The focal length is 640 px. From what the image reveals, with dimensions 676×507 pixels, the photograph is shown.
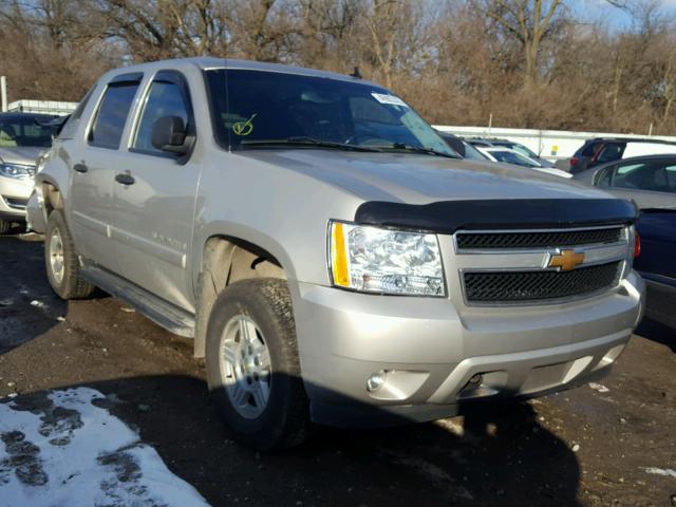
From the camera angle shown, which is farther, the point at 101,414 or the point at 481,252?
the point at 101,414

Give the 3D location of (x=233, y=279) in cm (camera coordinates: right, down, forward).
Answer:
(-56, 14, 343)

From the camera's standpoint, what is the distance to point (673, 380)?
4703 millimetres

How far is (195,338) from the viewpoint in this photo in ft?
11.6

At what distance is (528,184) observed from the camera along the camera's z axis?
10.3 ft

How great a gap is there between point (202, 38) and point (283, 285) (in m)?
31.8

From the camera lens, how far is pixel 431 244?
8.46 feet

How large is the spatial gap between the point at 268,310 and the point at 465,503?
48.7 inches

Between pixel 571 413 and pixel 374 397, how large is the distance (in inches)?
74.4

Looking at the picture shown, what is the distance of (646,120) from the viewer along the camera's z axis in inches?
1539

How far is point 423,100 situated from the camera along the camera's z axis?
3581 cm

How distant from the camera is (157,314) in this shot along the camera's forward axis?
3.88m

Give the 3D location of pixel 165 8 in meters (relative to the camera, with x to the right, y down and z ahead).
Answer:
(-8.76, -12.40, 32.56)

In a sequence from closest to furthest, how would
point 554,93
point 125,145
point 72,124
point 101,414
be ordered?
point 101,414 < point 125,145 < point 72,124 < point 554,93

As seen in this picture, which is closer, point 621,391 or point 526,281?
point 526,281

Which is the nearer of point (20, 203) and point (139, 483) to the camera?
point (139, 483)

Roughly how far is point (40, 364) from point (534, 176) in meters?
3.28

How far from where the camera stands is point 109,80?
5004 millimetres

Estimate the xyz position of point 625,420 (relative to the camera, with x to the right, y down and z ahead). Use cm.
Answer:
(176, 102, 392)

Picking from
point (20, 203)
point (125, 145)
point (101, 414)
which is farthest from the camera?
point (20, 203)

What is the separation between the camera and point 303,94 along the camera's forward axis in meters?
4.01

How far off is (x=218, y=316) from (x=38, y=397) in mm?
1262

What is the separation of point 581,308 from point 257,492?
5.57 ft
